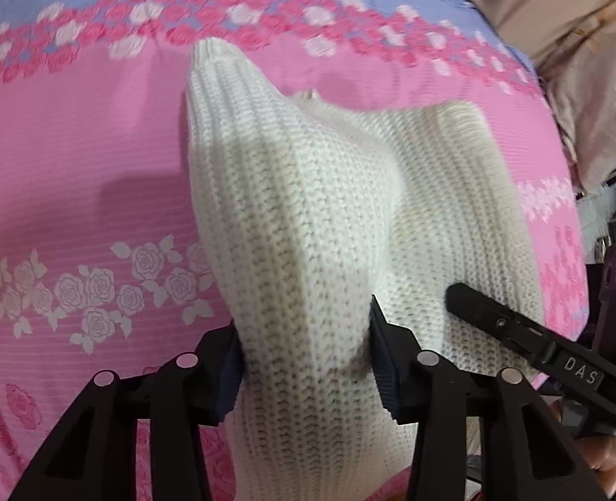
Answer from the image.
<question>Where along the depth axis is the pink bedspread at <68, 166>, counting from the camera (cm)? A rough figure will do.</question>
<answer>16</answer>
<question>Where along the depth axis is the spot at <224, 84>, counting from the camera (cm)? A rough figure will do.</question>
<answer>11</answer>
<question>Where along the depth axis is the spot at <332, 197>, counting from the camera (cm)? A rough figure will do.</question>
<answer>10</answer>
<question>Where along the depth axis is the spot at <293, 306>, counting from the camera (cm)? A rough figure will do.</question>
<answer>10</answer>
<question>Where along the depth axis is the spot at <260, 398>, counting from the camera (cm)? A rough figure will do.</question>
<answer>10</answer>
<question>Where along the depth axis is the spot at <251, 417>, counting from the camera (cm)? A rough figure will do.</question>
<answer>10</answer>
